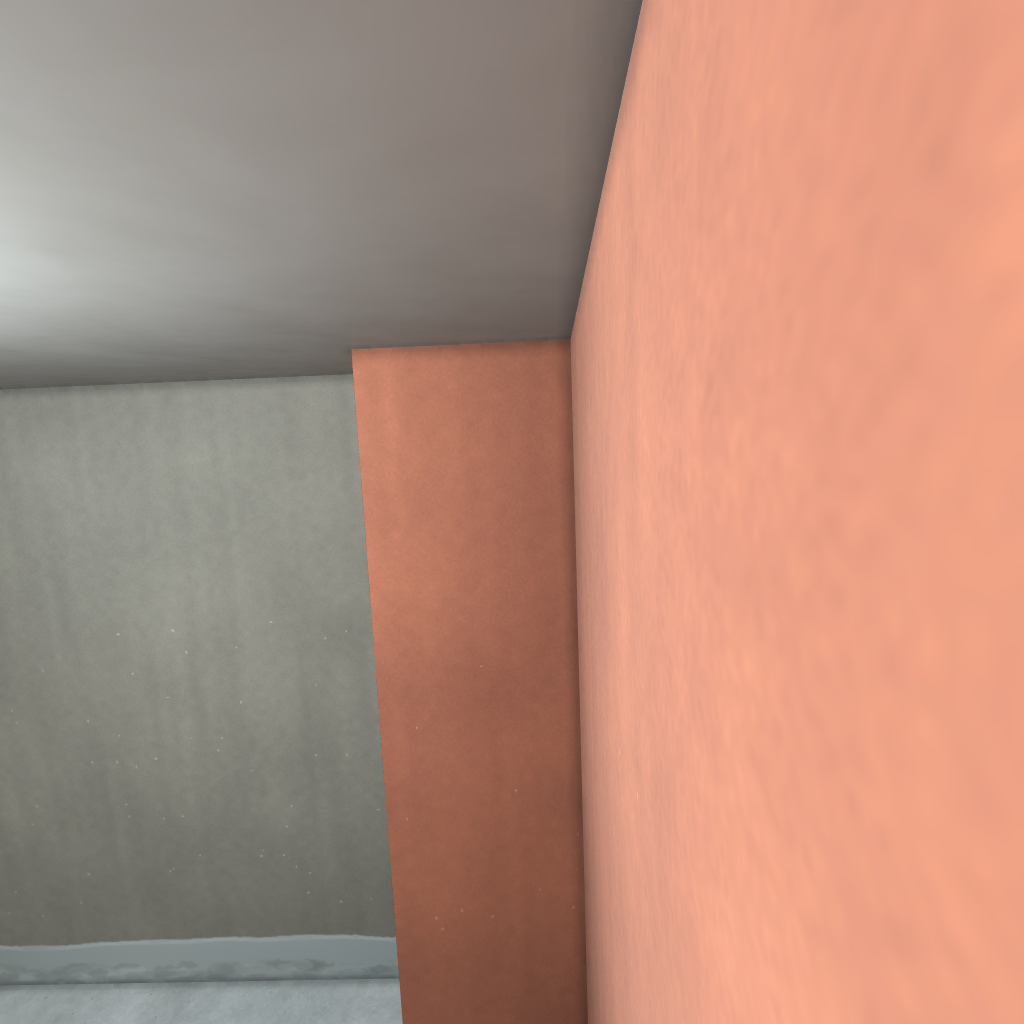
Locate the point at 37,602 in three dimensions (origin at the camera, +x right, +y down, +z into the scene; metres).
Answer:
(-1.844, 0.352, 2.121)

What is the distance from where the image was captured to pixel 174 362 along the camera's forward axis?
1.573 m

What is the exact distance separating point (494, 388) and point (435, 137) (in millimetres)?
1014

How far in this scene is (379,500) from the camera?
1.528m

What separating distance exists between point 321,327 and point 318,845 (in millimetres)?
2089

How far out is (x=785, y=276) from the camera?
14.6 cm

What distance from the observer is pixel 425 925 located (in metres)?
1.702

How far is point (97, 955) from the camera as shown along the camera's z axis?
2323mm

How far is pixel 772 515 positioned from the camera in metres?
0.160

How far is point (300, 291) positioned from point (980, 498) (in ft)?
3.288

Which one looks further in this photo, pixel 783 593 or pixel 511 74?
pixel 511 74

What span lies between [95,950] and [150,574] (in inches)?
66.25

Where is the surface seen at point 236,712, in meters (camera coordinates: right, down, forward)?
(-1.093, 0.796, 2.166)

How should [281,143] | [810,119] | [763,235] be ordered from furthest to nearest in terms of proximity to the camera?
[281,143] → [763,235] → [810,119]

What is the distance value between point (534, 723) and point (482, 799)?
290mm

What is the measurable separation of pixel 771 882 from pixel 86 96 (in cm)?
61.5

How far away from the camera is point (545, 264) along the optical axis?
2.701ft

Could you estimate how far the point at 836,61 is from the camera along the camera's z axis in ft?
0.387

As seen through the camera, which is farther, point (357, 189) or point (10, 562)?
point (10, 562)

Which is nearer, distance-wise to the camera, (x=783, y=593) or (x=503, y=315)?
(x=783, y=593)

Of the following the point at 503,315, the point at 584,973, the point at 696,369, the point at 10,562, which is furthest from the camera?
the point at 10,562

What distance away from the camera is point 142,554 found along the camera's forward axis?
2.088 metres

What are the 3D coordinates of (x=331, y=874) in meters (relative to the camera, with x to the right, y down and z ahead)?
(-0.745, 1.496, 2.253)
